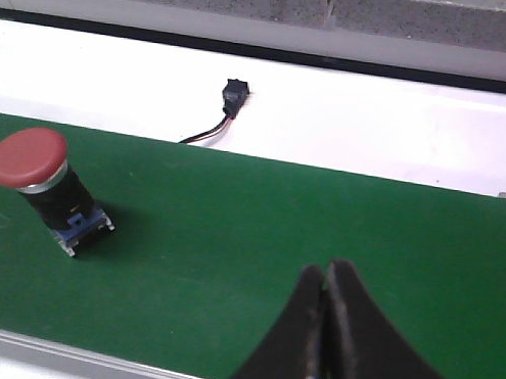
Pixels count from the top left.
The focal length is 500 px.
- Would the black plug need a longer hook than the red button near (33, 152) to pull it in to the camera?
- yes
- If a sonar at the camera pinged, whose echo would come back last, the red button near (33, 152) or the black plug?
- the black plug
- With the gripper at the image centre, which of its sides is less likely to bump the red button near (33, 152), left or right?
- right
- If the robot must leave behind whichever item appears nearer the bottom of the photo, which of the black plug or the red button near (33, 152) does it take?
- the black plug
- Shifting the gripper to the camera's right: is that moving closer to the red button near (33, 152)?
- no
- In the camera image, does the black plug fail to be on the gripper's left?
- no
